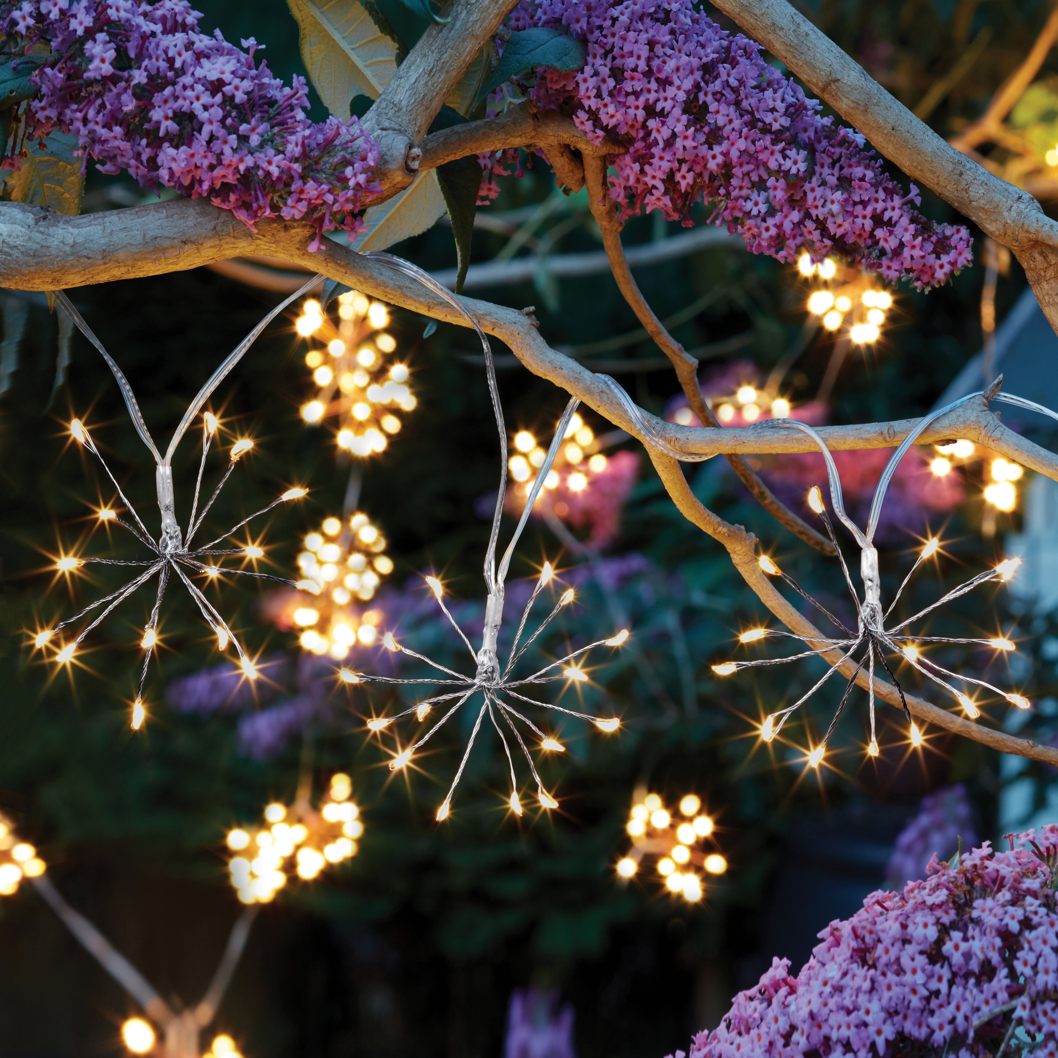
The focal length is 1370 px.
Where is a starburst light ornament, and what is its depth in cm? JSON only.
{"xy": [488, 659], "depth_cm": 50.7}
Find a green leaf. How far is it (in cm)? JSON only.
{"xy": [459, 193], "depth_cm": 55.9}
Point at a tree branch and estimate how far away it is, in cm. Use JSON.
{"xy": [676, 349], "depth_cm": 58.7}
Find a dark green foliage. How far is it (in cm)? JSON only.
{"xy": [535, 55], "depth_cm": 50.2}
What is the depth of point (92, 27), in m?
0.473
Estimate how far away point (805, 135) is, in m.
0.529
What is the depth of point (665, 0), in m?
0.524
